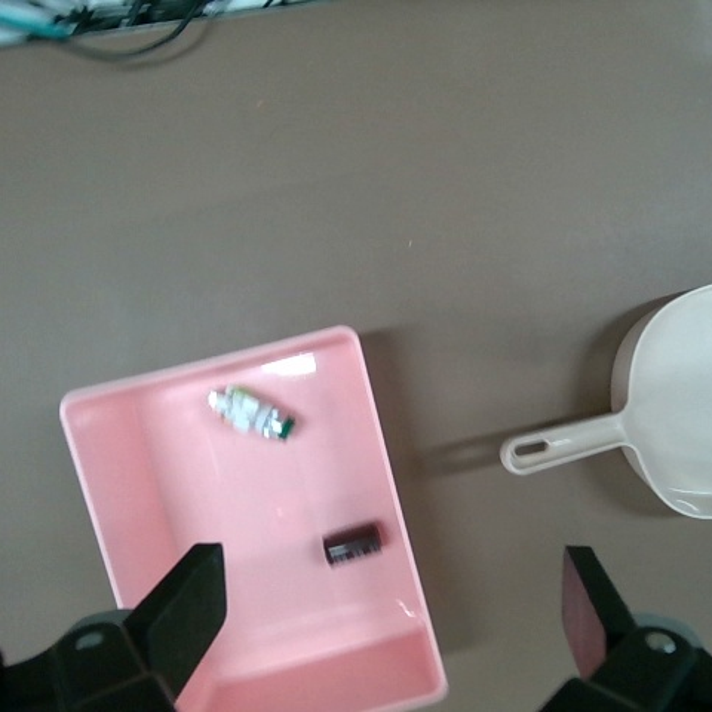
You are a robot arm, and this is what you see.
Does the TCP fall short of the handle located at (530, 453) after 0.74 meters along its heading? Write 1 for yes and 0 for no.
0
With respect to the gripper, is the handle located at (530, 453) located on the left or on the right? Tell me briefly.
I'm going with right.
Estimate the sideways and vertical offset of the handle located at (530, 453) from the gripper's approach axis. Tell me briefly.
Move 0.104 meters to the right and 0.056 meters down.
